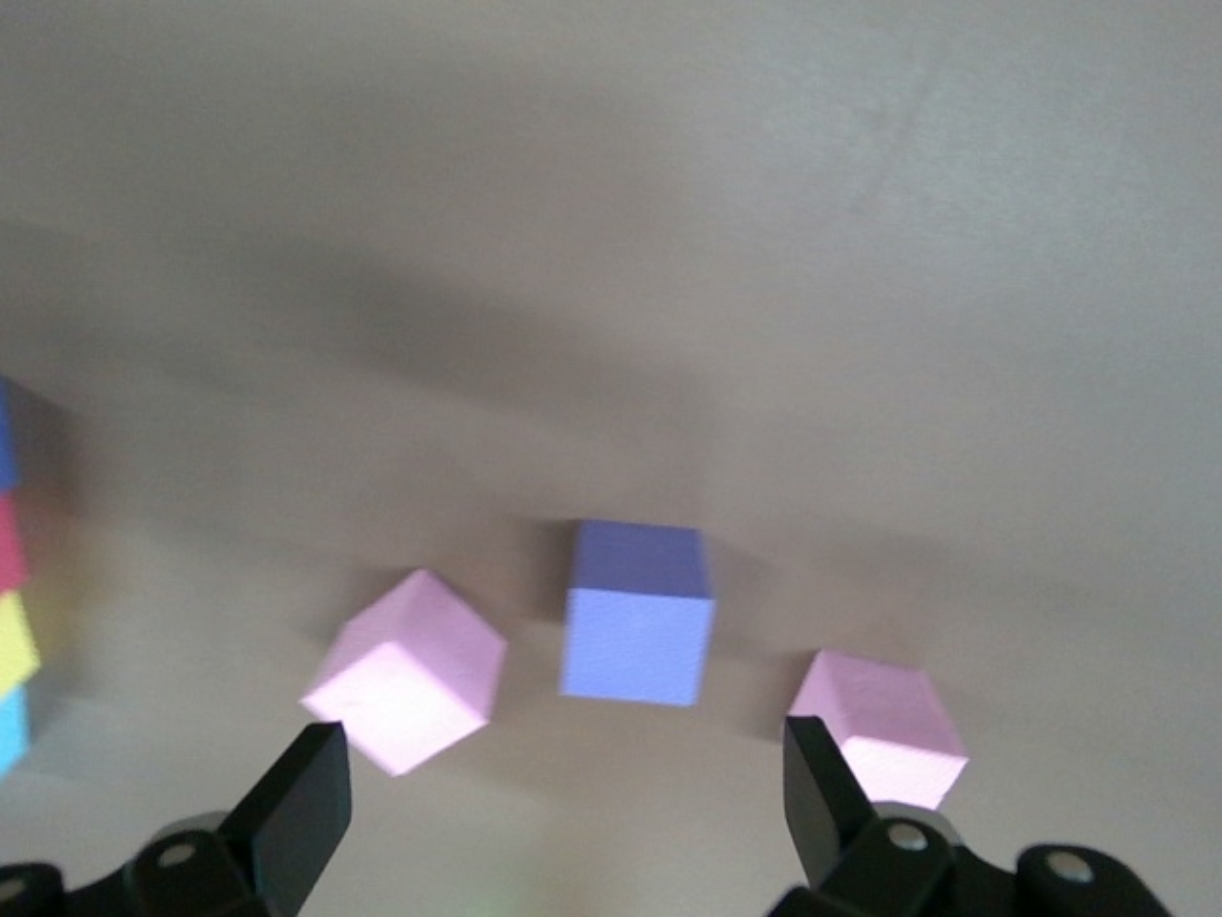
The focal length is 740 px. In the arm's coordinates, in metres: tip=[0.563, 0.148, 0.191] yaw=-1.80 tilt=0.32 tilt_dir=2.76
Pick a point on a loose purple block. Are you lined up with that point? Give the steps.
Loose purple block: at (638, 612)
Going straight down, the gripper lands at: (608, 413)
Offset right in the picture ≈ 0.015 m
Offset up in the picture ≈ -0.070 m
Picture right, in the arm's axes = (cos(yaw), sin(yaw)) = (cos(-1.80), sin(-1.80)) = (-0.227, -0.974)
Picture up, in the arm's axes = (-sin(yaw), cos(yaw)) = (0.974, -0.227)
Move = offset right × picture right + offset up × picture up = 0.015 × (-0.227, -0.974) + (-0.070) × (0.974, -0.227) = (-0.072, 0.001) m
Target = tip + move = (0.563, 0.148) + (-0.072, 0.001) = (0.491, 0.149) m
Length of the move = √((-0.072)² + 0.001²) = 0.072 m
Lined up (within 0.02 m)? 0.072 ≥ 0.02, so no
